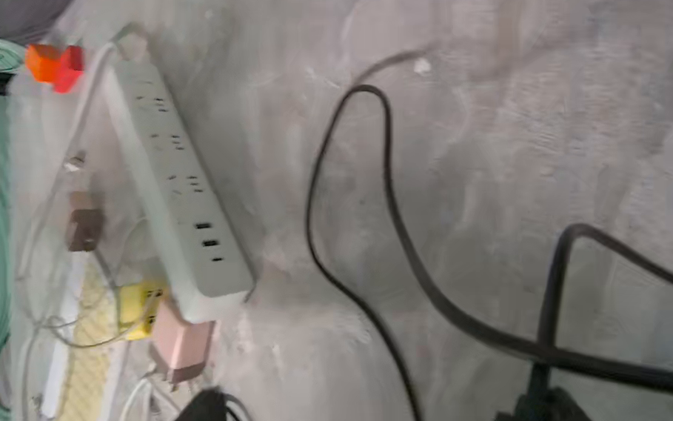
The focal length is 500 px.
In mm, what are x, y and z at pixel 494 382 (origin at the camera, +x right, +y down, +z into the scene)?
(70, 68, 224)

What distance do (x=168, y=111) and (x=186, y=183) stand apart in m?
0.074

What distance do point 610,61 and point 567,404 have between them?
0.457ft

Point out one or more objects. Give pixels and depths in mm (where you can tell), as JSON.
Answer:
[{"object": "black cable", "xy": [385, 187]}, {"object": "white power strip", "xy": [176, 187], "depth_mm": 363}, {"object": "pink charger", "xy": [180, 345], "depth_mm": 378}]

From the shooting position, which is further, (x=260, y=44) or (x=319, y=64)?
(x=260, y=44)

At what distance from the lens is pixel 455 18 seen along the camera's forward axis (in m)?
0.226

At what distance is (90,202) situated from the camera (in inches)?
21.68

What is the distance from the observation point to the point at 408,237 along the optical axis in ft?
0.836

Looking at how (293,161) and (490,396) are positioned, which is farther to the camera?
(293,161)

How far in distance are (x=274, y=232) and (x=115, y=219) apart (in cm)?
25.7

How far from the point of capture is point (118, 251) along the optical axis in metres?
0.516

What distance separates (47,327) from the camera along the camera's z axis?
68.8 cm

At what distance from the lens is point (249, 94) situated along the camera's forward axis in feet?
1.138

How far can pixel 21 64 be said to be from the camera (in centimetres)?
82.2

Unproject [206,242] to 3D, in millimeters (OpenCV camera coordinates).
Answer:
(-86, 17, 347)

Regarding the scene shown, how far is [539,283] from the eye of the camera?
20.8 cm

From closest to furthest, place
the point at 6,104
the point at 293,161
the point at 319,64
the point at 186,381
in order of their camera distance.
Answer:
the point at 319,64, the point at 293,161, the point at 186,381, the point at 6,104

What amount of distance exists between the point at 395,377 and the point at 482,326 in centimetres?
5.9
